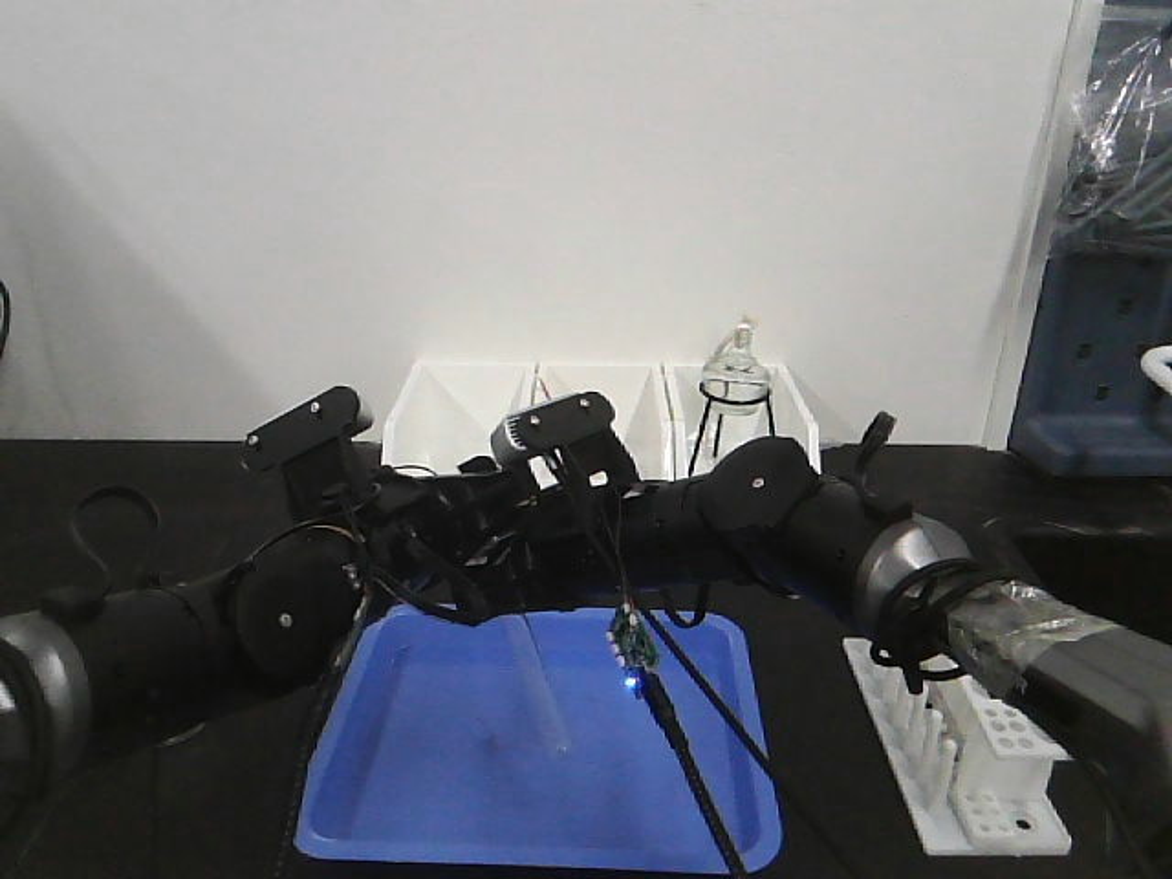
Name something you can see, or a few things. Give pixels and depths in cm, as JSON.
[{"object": "glass flask", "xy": [737, 381], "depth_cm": 102.7}, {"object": "grey-blue pegboard drying rack", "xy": [1088, 409], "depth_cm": 112.4}, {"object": "plastic bag of pegs", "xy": [1121, 141], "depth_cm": 94.4}]
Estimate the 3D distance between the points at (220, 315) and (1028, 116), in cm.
98.6
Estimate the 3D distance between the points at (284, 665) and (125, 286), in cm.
91.8
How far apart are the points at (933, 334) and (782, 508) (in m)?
0.819
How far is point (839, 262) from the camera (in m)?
1.083
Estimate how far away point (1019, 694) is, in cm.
30.3
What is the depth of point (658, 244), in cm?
107.7
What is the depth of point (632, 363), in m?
1.135
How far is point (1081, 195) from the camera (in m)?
0.967
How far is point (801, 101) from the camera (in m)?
1.015
